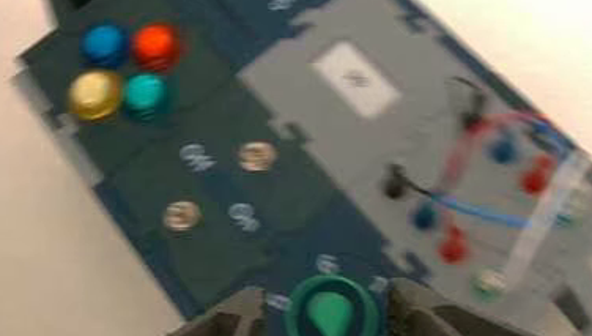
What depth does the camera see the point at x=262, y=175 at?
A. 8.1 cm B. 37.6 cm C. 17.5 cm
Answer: B
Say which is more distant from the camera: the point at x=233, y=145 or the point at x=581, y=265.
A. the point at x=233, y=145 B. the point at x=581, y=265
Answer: A
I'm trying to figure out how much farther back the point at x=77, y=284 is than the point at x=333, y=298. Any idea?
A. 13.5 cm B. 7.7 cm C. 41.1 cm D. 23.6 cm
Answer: A
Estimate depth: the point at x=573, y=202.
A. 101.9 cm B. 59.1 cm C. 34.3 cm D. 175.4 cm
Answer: C
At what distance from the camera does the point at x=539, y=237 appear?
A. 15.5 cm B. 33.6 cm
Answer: B
